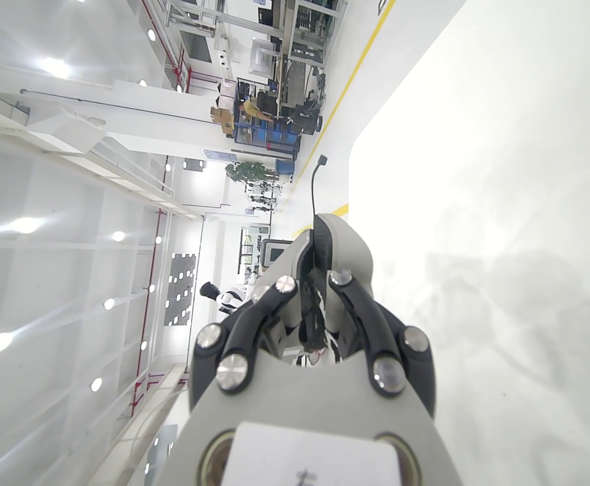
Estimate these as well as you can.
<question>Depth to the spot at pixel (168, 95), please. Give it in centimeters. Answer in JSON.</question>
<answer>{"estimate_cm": 463}</answer>
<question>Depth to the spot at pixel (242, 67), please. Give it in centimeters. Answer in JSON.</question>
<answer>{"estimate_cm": 498}</answer>
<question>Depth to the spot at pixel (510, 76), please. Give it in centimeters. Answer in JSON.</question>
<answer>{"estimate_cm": 18}</answer>
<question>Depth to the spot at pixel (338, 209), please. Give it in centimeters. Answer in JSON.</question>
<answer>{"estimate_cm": 246}</answer>
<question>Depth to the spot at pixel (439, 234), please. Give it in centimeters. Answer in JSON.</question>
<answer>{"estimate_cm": 24}</answer>
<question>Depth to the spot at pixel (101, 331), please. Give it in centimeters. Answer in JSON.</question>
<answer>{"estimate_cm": 444}</answer>
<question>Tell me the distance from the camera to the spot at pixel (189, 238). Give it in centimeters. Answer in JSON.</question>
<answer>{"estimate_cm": 668}</answer>
